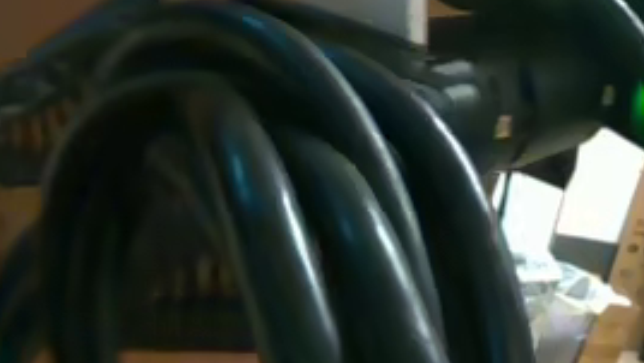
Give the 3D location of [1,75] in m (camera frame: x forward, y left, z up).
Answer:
(0.235, 0.085, 0.029)

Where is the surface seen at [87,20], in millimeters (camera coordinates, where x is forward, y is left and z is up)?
(252, 67, 48)

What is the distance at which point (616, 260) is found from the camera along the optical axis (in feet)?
8.95

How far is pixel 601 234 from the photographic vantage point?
2755 mm

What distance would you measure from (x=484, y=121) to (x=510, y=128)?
19mm

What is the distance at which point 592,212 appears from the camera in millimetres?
2731

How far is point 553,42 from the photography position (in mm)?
263

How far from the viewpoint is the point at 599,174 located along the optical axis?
2.68 m

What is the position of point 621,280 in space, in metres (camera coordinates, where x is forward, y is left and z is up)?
(2.743, -1.105, -0.367)

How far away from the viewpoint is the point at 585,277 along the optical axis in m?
2.58

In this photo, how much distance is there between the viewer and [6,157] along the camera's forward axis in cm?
23.7

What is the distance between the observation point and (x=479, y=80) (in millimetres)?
233

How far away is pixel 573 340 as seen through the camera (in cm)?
250.5
